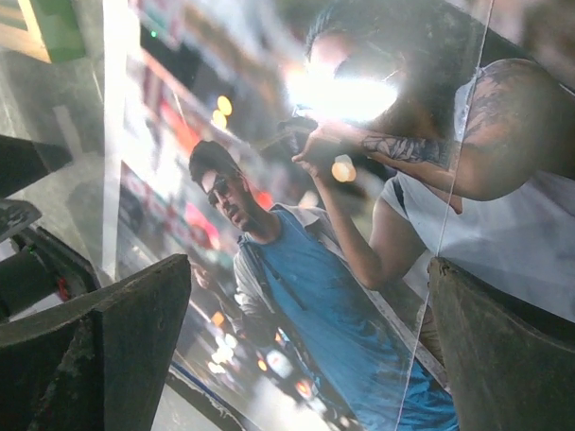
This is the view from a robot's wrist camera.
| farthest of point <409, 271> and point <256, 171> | point <256, 171> |
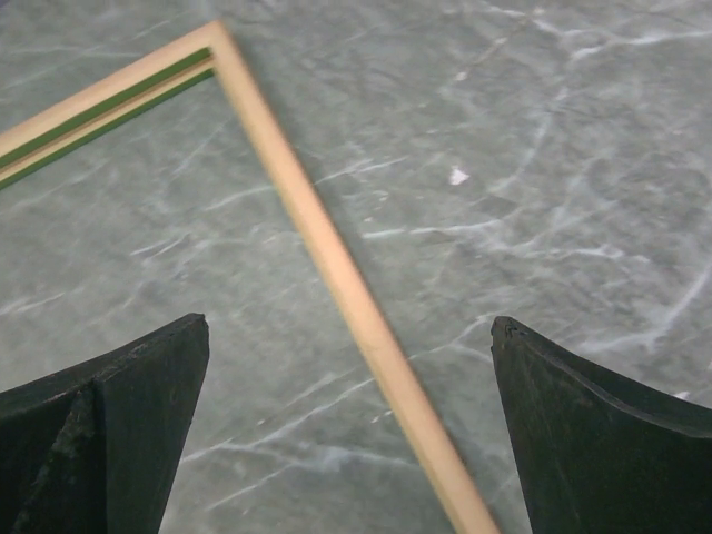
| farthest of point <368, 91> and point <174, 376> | point <368, 91> |
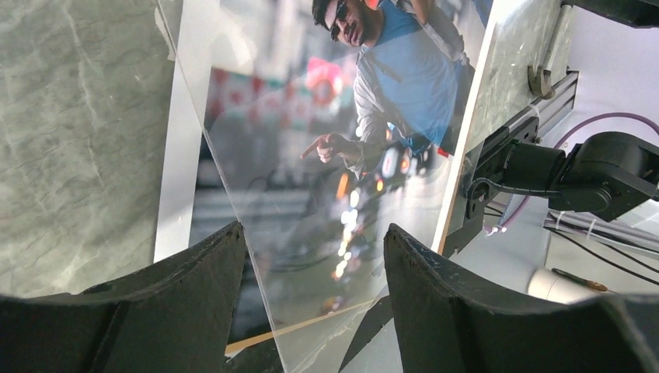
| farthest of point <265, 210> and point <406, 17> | point <406, 17> |
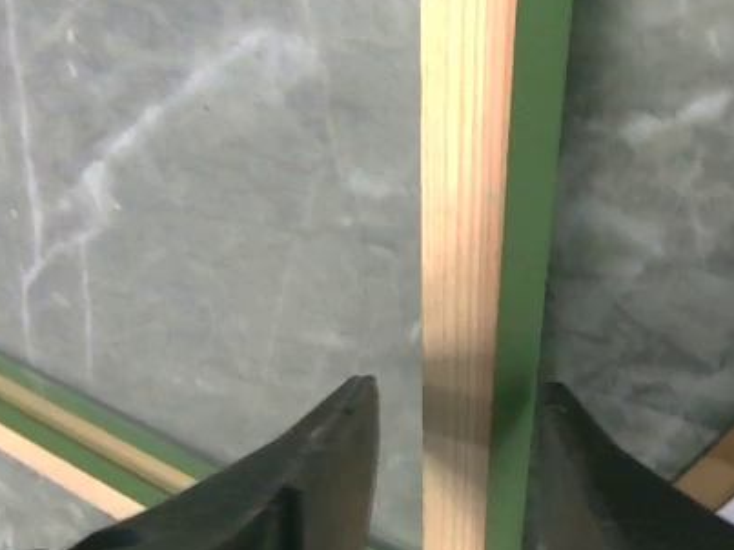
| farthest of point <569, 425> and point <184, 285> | point <184, 285> |
